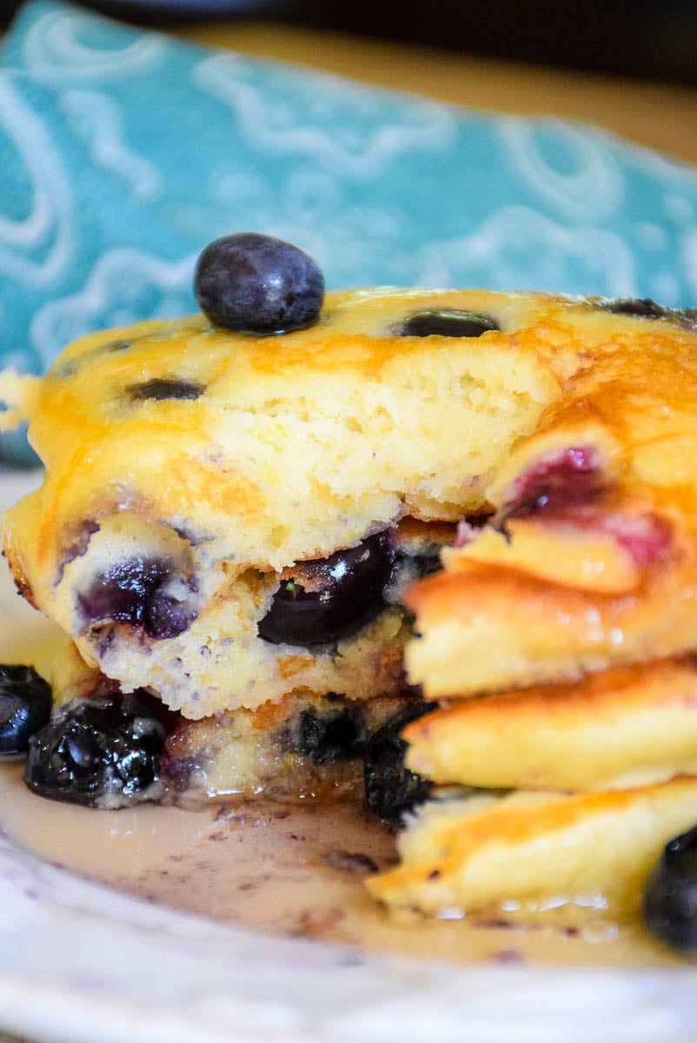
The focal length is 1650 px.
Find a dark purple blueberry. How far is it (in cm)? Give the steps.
Pixel: (97, 752)
Edges: (24, 773), (165, 732)
Size in the image = √((165 - 24)² + (773 - 732)²) = 147 px
Real size ≈ 1.5 cm
Depth = focal length × real size / size in the image = 1650 × 1.5 / 147 = 16.8 cm
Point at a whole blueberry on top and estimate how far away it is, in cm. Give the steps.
Pixel: (258, 285)
Edges: (195, 272), (323, 297)
Size in the image = √((323 - 195)² + (297 - 272)²) = 130 px
Real size ≈ 1.4 cm
Depth = focal length × real size / size in the image = 1650 × 1.4 / 130 = 17.8 cm
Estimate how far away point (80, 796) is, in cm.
16.4
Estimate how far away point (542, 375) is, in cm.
17.1
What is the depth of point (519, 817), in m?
0.144
